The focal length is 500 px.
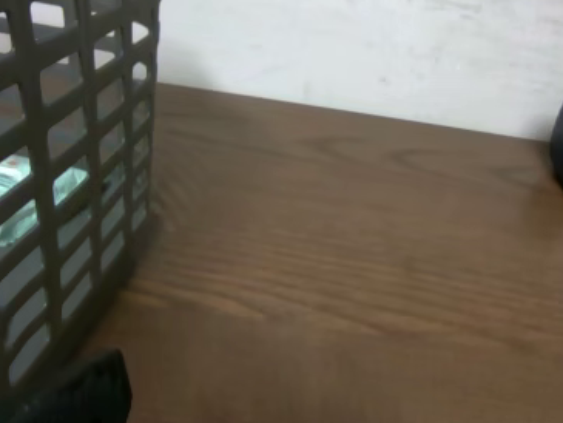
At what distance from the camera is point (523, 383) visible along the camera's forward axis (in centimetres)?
28.4

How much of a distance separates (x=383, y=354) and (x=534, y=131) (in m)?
0.41

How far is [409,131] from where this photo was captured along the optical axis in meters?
0.56

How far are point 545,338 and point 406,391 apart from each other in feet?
0.36

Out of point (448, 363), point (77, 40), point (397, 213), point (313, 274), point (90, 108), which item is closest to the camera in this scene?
point (77, 40)

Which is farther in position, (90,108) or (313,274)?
(313,274)

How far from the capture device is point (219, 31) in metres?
0.57

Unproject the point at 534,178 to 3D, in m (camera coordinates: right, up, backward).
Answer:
(0.266, 0.035, -0.492)

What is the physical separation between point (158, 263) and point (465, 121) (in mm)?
400

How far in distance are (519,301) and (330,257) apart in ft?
0.46

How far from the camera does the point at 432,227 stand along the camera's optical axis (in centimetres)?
41.1

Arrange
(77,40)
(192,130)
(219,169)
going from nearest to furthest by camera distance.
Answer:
(77,40), (219,169), (192,130)

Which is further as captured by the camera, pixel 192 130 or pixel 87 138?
pixel 192 130

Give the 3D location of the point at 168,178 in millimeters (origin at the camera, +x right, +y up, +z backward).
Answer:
(-94, 29, -447)

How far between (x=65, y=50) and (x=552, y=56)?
0.52 metres

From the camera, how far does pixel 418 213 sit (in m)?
0.43

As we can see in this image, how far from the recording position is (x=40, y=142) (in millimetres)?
195

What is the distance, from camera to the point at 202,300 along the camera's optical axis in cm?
33.3

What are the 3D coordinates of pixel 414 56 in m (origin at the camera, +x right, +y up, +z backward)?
(0.150, 0.176, -0.547)

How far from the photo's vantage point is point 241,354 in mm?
299

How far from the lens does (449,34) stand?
52.8 cm

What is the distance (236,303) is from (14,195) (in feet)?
0.56

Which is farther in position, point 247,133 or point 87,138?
point 247,133
